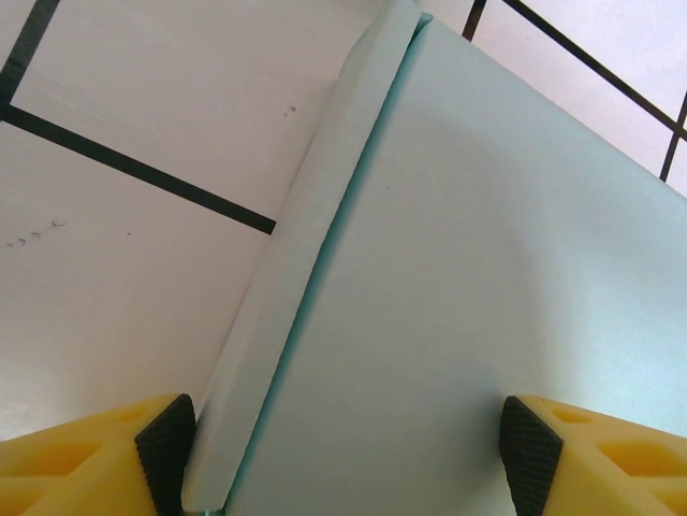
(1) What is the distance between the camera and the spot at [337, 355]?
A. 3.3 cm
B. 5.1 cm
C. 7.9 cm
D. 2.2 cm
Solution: C
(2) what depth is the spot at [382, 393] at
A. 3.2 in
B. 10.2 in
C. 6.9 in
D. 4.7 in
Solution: A
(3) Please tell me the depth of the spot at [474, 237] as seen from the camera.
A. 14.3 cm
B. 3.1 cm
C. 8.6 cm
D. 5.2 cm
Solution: C
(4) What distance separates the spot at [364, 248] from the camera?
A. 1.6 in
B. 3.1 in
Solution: B
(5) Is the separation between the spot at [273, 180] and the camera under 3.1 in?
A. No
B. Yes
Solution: A
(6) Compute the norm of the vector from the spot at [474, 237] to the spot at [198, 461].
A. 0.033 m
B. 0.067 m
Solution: B
